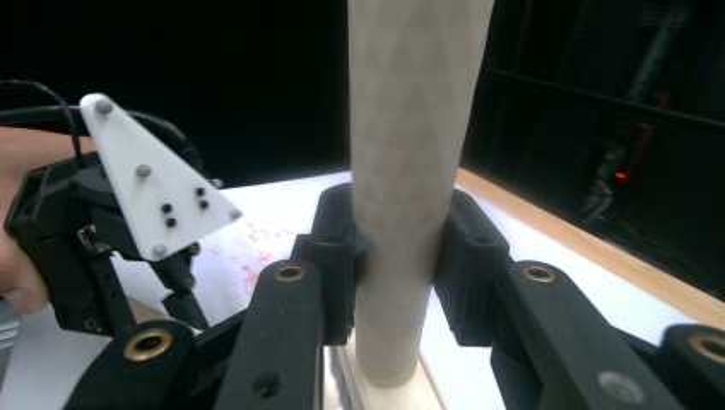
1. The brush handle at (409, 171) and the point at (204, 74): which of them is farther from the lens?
point at (204, 74)
